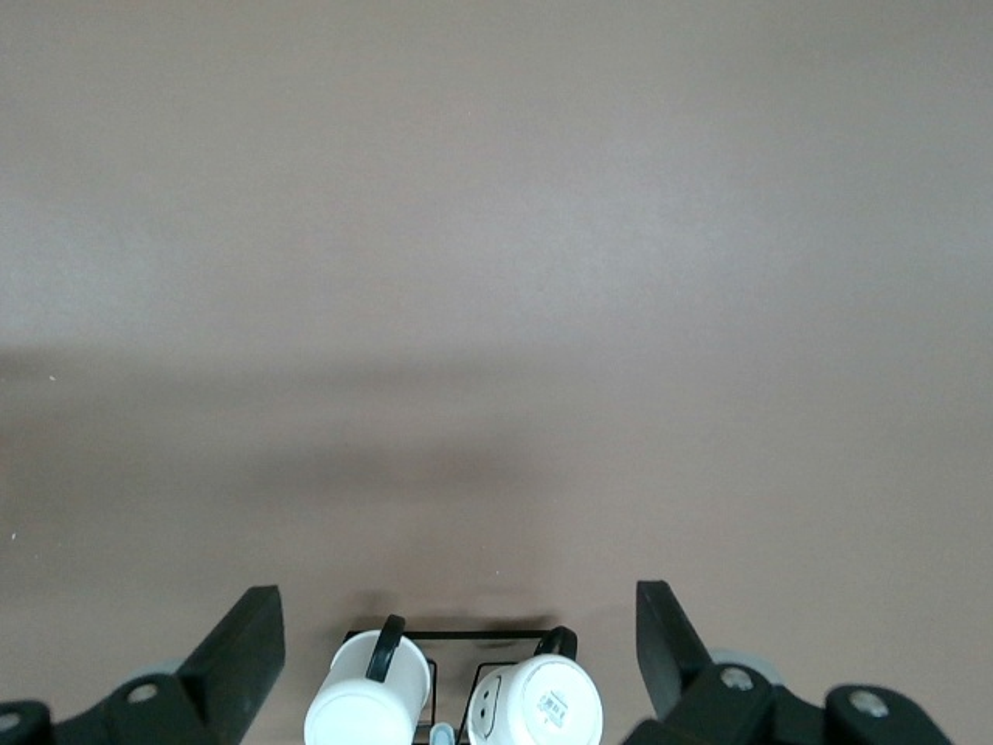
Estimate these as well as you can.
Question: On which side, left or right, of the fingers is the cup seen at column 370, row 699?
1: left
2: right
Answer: 1

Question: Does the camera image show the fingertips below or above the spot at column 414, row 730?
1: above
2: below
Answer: 1

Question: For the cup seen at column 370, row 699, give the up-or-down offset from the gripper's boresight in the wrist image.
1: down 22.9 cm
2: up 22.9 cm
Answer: 1

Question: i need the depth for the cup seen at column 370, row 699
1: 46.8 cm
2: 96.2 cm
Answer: 1

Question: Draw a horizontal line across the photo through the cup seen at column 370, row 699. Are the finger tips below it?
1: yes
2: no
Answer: 2

